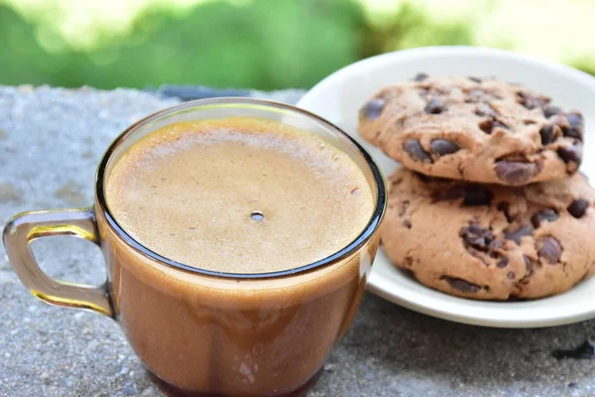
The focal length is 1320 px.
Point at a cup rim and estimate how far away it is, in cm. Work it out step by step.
Pixel: (206, 272)
Opposite edges: (95, 179), (385, 206)
Apparent size = √((385 − 95)² + (206 − 179)²) = 291 px
Real size ≈ 7.9 cm
Depth = focal length × real size ÷ apparent size = 1320 × 7.9 ÷ 291 = 35.8 cm
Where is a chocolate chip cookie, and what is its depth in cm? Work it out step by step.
Pixel: (474, 130)
Opposite edges: (359, 114), (581, 146)
Apparent size = √((581 − 359)² + (146 − 114)²) = 224 px
Real size ≈ 7.2 cm
Depth = focal length × real size ÷ apparent size = 1320 × 7.2 ÷ 224 = 42.4 cm
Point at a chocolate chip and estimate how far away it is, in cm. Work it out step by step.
Pixel: (461, 284)
Opposite edges: (440, 277), (480, 289)
Apparent size = √((480 − 440)² + (289 − 277)²) = 42 px
Real size ≈ 1.3 cm
Depth = focal length × real size ÷ apparent size = 1320 × 1.3 ÷ 42 = 40.9 cm
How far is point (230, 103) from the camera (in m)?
0.402
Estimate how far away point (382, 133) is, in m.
0.433
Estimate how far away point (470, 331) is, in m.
0.423
